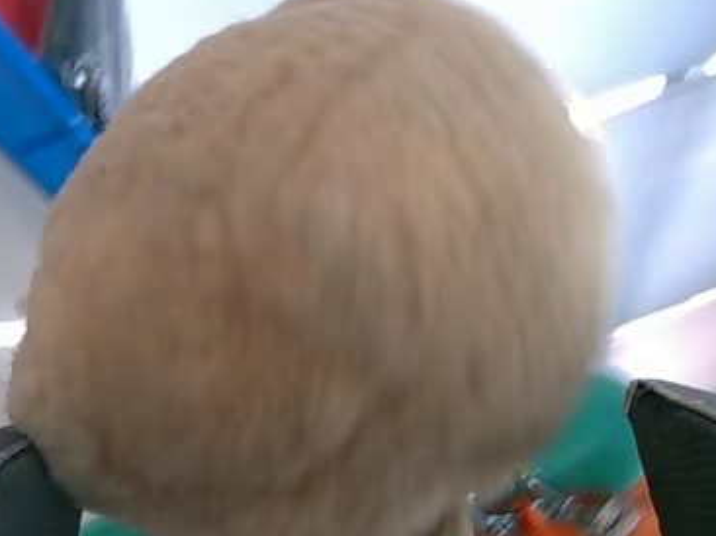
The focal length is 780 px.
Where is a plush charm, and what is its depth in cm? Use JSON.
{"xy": [321, 288], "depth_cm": 7.6}
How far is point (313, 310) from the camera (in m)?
0.077
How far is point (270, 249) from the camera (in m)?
0.077
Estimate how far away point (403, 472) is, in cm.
8.2
